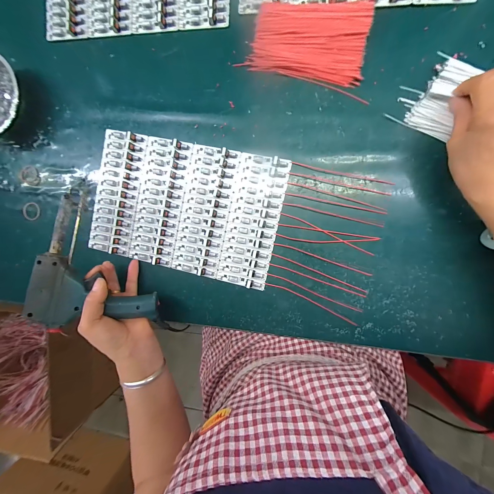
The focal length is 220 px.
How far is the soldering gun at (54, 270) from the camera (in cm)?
31.2
